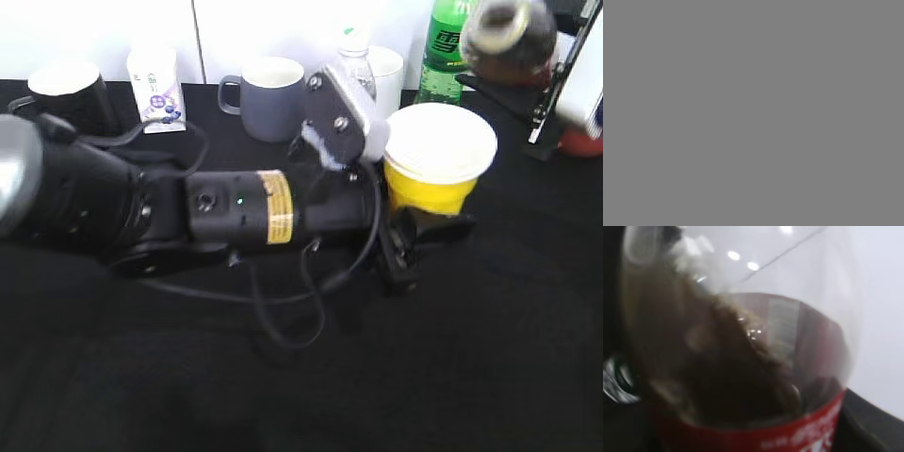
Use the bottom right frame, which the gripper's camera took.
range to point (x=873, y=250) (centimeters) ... 32
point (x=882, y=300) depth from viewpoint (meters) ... 0.31
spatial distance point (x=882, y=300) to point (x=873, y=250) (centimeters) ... 7
